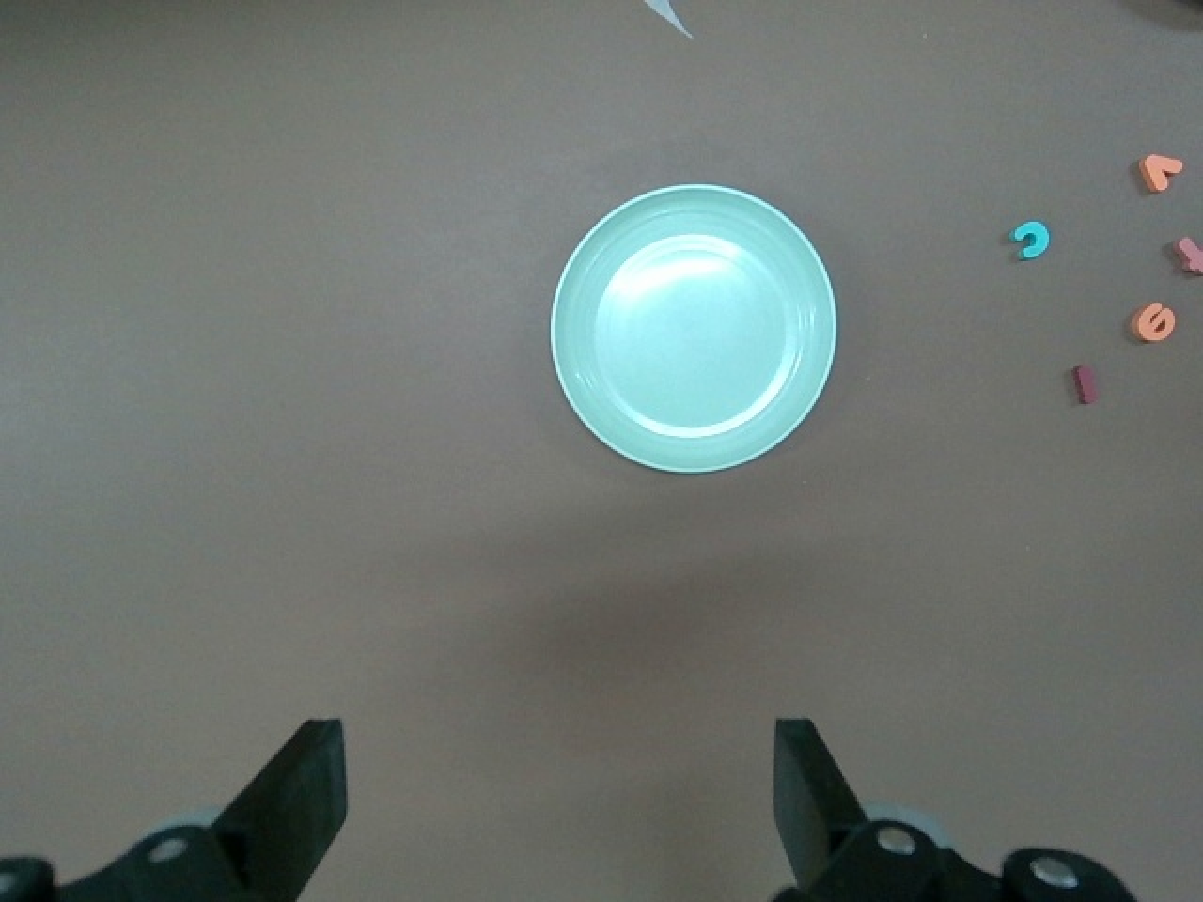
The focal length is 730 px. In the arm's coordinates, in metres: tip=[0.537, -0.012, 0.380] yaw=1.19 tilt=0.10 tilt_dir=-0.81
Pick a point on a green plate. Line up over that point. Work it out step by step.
Green plate: at (696, 301)
Where the gripper would land: (615, 450)
Gap right in the image ≈ 0.058 m
Gap up in the image ≈ 0.107 m
Image right, in the arm's axes = (cos(yaw), sin(yaw)) = (cos(1.19), sin(1.19)) = (0.372, 0.928)
Image up, in the arm's axes = (-sin(yaw), cos(yaw)) = (-0.928, 0.372)
Move = gap right · image right + gap up · image up = 0.058 · (0.372, 0.928) + 0.107 · (-0.928, 0.372) = (-0.078, 0.094) m
Goal = tip + move = (0.537, -0.012) + (-0.078, 0.094) = (0.459, 0.082) m
Distance to move = √((-0.078)² + 0.094²) = 0.122 m
Already lined up (within 0.02 m)? 0.122 ≥ 0.02, so no
